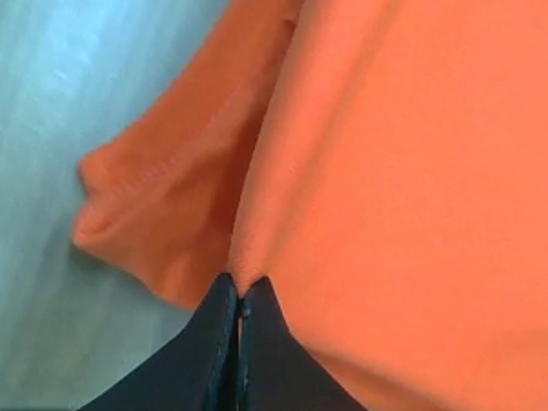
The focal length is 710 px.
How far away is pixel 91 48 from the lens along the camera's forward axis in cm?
22.3

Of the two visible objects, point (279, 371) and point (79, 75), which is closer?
point (279, 371)

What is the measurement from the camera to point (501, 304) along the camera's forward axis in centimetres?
24.5

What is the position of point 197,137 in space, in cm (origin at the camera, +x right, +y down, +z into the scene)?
(-2.4, -2.1, 21.9)

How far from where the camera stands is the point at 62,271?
21.5 cm

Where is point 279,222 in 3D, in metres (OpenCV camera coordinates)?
(0.001, 0.004, 0.184)

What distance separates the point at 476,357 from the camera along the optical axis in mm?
240

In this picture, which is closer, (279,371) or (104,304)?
(279,371)

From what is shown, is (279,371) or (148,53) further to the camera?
(148,53)

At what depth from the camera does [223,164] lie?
21.8 cm

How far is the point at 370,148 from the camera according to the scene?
0.754ft

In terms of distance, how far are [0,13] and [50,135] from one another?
0.040 metres

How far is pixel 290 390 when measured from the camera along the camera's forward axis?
0.284 feet

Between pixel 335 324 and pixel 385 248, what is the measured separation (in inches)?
1.19

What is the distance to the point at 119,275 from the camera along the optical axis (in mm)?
220

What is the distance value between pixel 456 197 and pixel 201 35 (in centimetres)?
10.1

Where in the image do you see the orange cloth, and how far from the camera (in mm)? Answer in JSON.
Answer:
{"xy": [505, 120], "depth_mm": 251}

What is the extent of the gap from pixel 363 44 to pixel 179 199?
0.236 feet
